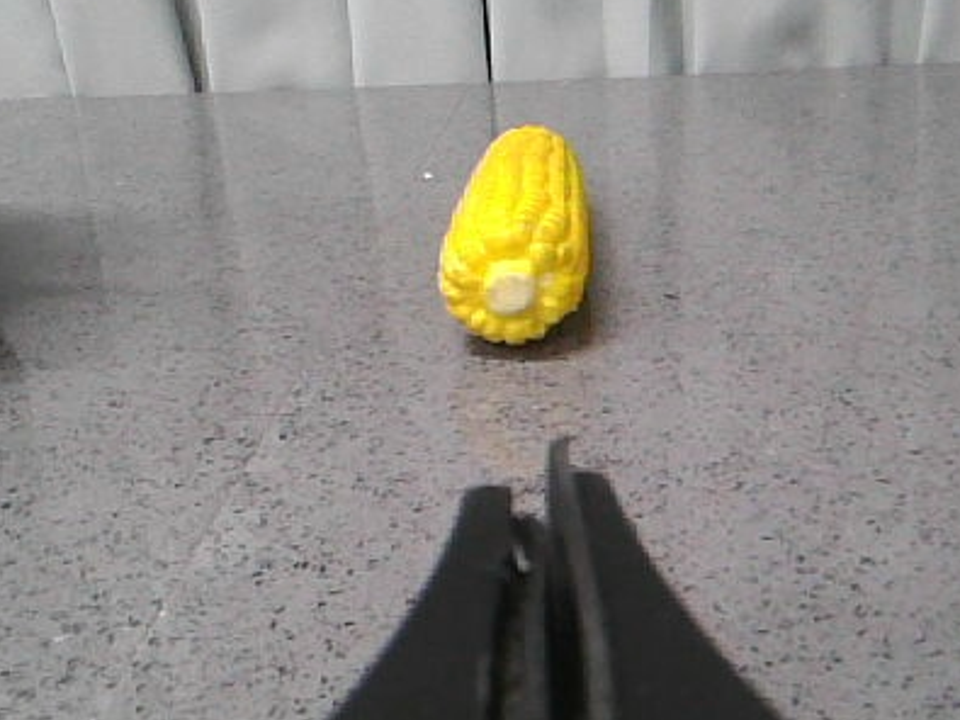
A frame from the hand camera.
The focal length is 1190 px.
the corn near 516,246 distance along gripper axis:
26.0 centimetres
end effector lateral offset to the corn near 516,246:
Left: 0.5 centimetres
